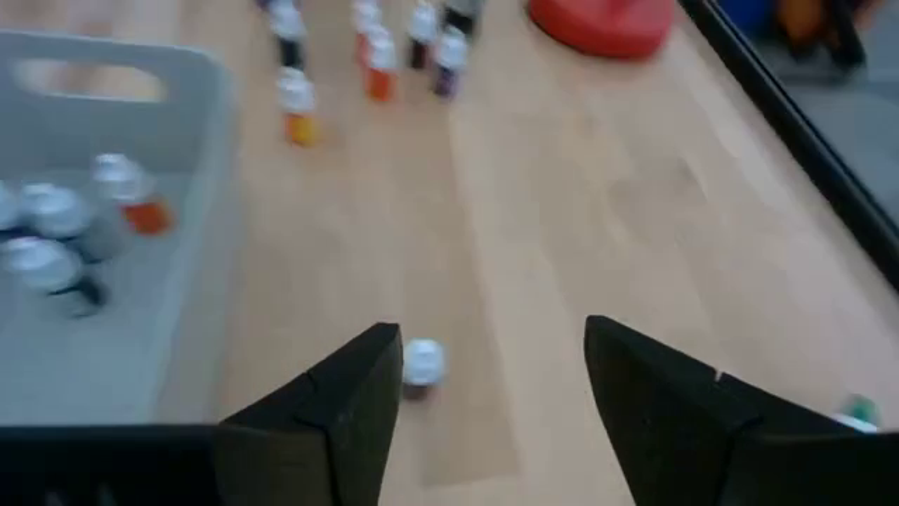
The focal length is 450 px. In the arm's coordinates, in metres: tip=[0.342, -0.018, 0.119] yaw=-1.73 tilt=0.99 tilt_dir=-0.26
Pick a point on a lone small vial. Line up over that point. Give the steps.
Lone small vial: at (419, 364)
Where the gripper would land: (435, 449)
Error right in the picture: about -0.012 m
Error up in the picture: about 0.024 m
Picture right, in the arm's axes = (cos(yaw), sin(yaw)) = (cos(-1.73), sin(-1.73)) = (-0.159, -0.987)
Picture up, in the arm's axes = (-sin(yaw), cos(yaw)) = (0.987, -0.159)
Move = error right * picture right + error up * picture up = -0.012 * (-0.159, -0.987) + 0.024 * (0.987, -0.159) = (0.026, 0.008) m
Target = tip + move = (0.342, -0.018) + (0.026, 0.008) = (0.368, -0.010) m
Distance to move = sqrt(0.026^2 + 0.008^2) = 0.027 m
Lined up already (within 0.02 m)? 0.027 >= 0.02, so no
